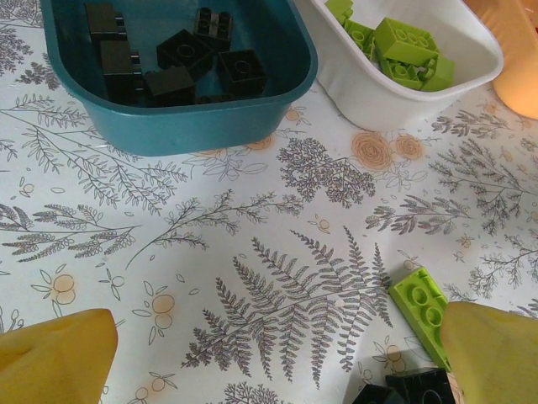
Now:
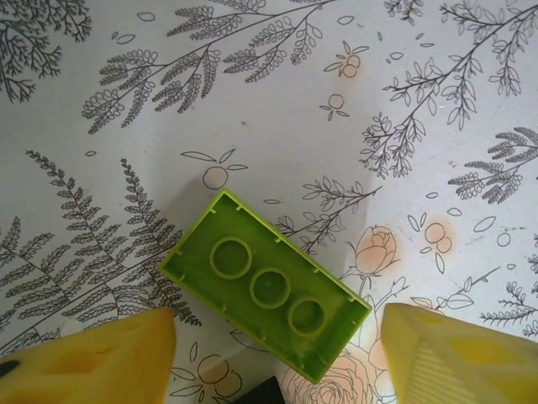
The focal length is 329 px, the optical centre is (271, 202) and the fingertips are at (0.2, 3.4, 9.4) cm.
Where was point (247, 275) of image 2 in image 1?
[426, 306]
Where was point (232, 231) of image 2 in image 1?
[421, 285]
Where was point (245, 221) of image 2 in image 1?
[425, 285]
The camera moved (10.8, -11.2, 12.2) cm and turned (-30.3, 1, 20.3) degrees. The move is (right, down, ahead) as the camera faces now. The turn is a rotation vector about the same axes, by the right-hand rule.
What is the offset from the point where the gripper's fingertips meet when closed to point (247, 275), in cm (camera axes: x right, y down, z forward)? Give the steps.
In image 1: (426, 306)
Lens distortion: small
Without the rotation = (426, 306) rotated by (30.3, -1, -20.3) degrees = (417, 70)
Parallax in y = 70 − 275 = -205 px
Pixels from centre = 70 − 202 = -132 px
Depth = (focal length × move down − pixels from centre × move ahead) / parallax = (329 × (-11.2) − (-132) × 12.2) / (-205) = (-3684.8 − (-1610.4)) / (-205) = -2074.4 / (-205) = 10.1 cm
Right of the camera = (x − centre x) × depth / focal length = (247 − 271) × 10.1 / 329 = -0.7 cm
Down from the camera = (y − centre y) × depth / focal length = (275 − 202) × 10.1 / 329 = 2.2 cm
Offset = (right, down, depth) − fingertips = (-0.7, 2.2, 10.1) − (0.2, 3.4, 9.4) = (-0.9, -1.2, 0.7) cm
Would the fingertips close on that exact spot? maybe
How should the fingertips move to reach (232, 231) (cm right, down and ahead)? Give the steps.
In image 1: (421, 285)
Lens distortion: small
Without the rotation = (421, 285) rotated by (30.3, -1, -20.3) degrees = (410, 50)
Parallax in y = 50 − 231 = -181 px
Pixels from centre = 50 − 202 = -152 px
Depth = (focal length × move down − pixels from centre × move ahead) / parallax = (329 × (-11.2) − (-152) × 12.2) / (-181) = (-3684.8 − (-1854.4)) / (-181) = -1830.4 / (-181) = 10.1 cm
Right of the camera = (x − centre x) × depth / focal length = (232 − 271) × 10.1 / 329 = -1.2 cm
Down from the camera = (y − centre y) × depth / focal length = (231 − 202) × 10.1 / 329 = 0.9 cm
Offset = (right, down, depth) − fingertips = (-1.2, 0.9, 10.1) − (0.2, 3.4, 9.4) = (-1.4, -2.5, 0.7) cm
Would the fingertips close on that exact spot? no
